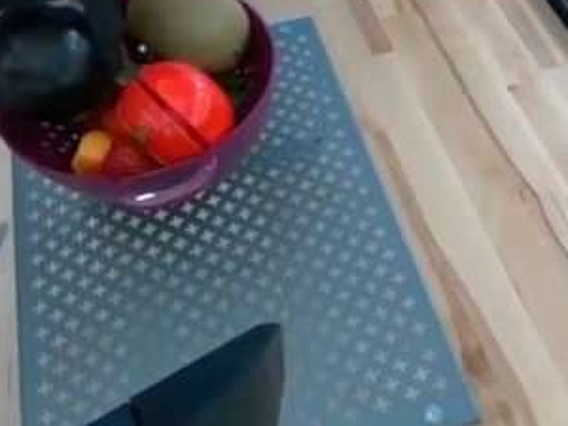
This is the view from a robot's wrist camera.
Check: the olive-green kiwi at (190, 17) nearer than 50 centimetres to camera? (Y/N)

Y

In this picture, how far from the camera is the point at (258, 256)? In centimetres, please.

36.3 centimetres or so.

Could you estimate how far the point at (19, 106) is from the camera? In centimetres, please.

Depth: 34.0 centimetres.

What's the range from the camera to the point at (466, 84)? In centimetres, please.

Estimated at 60.0 centimetres.

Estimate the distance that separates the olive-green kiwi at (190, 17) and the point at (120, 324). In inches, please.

6.8 inches

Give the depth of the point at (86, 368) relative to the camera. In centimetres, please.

Roughly 34.1 centimetres from the viewpoint.

